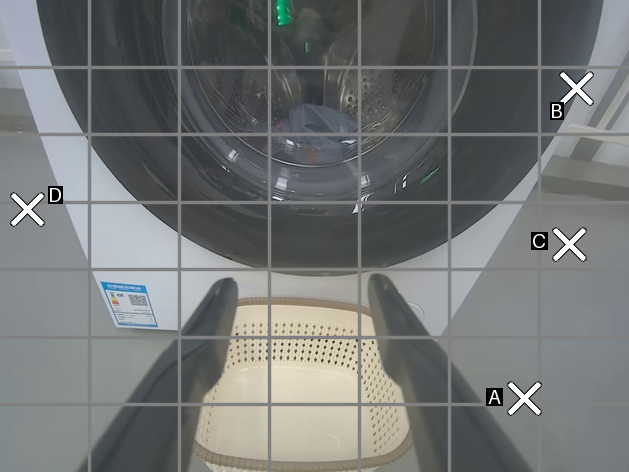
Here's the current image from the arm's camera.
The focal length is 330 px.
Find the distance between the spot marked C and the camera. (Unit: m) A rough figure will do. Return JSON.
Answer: {"result_m": 0.98}
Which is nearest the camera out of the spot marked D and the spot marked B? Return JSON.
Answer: {"result": "spot marked B"}
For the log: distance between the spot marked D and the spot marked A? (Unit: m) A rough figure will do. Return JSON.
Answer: {"result_m": 1.08}
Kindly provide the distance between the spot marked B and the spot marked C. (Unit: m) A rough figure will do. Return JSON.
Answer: {"result_m": 0.89}
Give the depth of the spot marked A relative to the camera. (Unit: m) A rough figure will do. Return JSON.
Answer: {"result_m": 0.56}
